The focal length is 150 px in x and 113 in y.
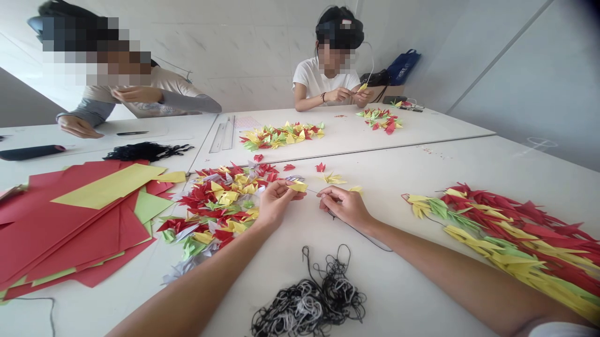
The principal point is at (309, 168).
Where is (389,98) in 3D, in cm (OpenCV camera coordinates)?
(52.3, -61.2, 97.1)

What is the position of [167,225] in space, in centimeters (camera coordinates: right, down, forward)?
(-29.3, 15.5, 30.4)

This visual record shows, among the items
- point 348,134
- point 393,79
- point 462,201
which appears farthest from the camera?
point 393,79

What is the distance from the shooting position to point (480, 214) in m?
0.320

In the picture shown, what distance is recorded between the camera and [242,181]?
40.7 cm

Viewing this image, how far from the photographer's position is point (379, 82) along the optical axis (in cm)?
160.5

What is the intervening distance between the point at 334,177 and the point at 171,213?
0.405m

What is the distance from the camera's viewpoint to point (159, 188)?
396 millimetres

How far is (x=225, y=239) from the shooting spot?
29.2cm

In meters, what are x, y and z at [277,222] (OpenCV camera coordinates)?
(-0.062, 0.138, 0.287)

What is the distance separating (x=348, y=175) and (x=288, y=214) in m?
0.222

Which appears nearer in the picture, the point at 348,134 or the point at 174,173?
the point at 174,173

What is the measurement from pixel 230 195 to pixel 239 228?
9.2cm

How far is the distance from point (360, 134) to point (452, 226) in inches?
19.19

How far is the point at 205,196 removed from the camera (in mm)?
352

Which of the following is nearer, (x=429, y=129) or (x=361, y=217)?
(x=361, y=217)

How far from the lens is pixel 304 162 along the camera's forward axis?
1.588 feet

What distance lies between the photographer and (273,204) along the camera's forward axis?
0.285 m

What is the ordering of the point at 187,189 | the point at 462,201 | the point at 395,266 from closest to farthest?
the point at 395,266 → the point at 462,201 → the point at 187,189

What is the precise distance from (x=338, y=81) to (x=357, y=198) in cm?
94.7

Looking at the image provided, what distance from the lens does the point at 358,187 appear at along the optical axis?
0.379 metres

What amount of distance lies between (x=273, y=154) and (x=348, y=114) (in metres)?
0.587

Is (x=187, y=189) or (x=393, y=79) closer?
(x=187, y=189)
